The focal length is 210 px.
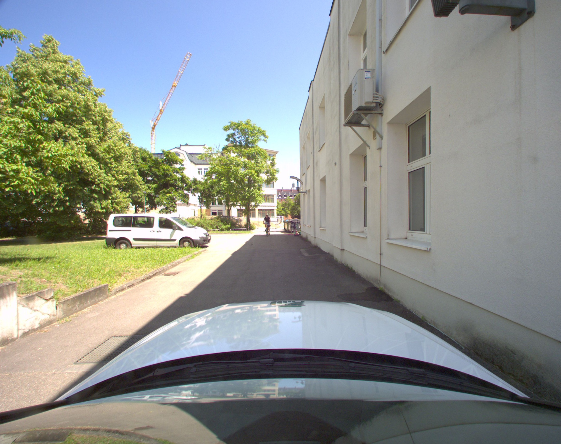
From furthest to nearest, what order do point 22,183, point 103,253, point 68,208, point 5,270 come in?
point 68,208 > point 103,253 > point 22,183 > point 5,270

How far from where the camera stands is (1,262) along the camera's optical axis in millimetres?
5001

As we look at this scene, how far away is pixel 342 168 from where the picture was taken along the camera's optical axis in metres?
6.62

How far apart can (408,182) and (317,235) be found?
22.0 feet

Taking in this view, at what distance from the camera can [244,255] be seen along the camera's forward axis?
885cm

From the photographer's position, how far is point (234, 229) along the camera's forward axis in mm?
23470

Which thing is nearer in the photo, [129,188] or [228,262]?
[228,262]

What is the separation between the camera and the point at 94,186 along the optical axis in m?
15.2

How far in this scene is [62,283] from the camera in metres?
4.16

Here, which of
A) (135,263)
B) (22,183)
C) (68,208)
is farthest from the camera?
(68,208)

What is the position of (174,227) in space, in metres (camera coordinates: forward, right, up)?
(10.69, -5.57, -0.32)

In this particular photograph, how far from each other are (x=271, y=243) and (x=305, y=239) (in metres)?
2.66

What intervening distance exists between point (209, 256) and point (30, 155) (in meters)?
5.70

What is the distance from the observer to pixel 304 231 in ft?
49.2

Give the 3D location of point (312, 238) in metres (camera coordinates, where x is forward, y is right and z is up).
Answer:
(11.61, 1.55, -0.95)

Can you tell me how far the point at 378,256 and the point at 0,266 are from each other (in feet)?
25.3

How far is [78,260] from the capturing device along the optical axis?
19.8 ft

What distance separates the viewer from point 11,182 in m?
4.27

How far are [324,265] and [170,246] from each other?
8.15 meters

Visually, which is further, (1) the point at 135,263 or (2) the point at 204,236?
(2) the point at 204,236

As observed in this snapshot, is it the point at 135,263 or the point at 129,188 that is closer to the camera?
the point at 135,263

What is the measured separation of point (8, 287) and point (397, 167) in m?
6.32

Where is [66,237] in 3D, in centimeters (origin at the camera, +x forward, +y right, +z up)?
(1546, -1602, -125)
